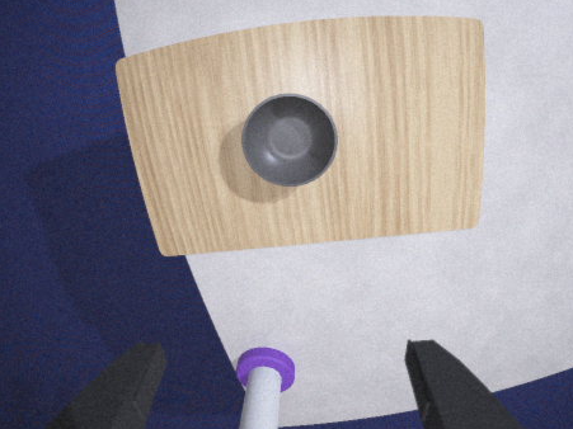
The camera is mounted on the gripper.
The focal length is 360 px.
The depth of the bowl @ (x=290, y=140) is thirty-eight centimetres.
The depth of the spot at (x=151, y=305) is one hundred twenty-seven centimetres.
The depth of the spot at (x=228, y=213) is forty-two centimetres.
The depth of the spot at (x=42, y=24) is eighty-eight centimetres.
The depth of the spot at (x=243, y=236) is forty-three centimetres.
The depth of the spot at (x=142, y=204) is one hundred eleven centimetres.
